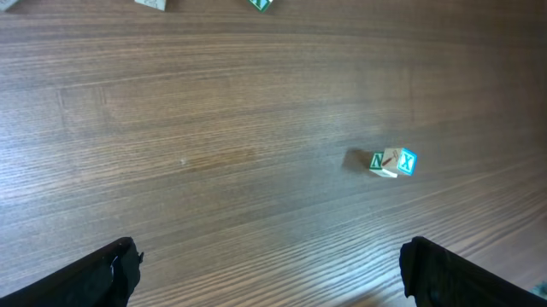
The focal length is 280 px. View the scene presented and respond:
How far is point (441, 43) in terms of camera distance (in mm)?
491

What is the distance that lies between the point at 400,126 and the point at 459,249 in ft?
0.868

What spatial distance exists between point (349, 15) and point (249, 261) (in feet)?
1.226

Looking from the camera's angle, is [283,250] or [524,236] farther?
[524,236]

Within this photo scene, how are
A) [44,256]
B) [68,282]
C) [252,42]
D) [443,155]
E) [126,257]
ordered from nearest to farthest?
[68,282] < [126,257] < [44,256] < [252,42] < [443,155]

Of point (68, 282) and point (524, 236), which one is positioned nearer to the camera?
point (68, 282)

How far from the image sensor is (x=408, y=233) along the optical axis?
1.482 ft

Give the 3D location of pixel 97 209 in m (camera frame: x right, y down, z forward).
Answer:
(-0.179, 0.056, 0.279)

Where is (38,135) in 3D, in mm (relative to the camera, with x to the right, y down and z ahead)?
(-224, -18, 261)

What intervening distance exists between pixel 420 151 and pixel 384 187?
99 mm

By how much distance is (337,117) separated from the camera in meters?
0.398

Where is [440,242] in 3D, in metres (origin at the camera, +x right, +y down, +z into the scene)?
(0.292, 0.156, 0.483)

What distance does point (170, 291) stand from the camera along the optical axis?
305 millimetres

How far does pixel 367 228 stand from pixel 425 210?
0.127 meters

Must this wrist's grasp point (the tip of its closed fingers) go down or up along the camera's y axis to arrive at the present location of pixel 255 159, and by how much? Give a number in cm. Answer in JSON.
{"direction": "up", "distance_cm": 2.7}

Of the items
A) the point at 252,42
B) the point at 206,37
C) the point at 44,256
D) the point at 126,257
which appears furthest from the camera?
the point at 252,42

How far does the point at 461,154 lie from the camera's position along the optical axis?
1.669ft

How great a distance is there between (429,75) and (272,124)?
314 millimetres

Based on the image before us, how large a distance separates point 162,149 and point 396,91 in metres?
0.361

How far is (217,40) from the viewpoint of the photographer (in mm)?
330

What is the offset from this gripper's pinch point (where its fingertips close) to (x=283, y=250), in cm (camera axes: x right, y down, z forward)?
(1.3, 9.2, 26.6)

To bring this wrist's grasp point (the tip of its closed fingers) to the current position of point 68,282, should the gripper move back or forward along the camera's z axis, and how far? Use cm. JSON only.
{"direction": "back", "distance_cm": 3.1}

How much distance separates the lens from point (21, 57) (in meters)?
0.257

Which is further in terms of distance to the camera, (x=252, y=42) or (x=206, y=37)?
(x=252, y=42)

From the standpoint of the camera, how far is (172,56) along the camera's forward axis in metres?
0.310

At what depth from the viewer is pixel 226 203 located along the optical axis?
1.090 ft

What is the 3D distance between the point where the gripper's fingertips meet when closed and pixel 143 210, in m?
0.246
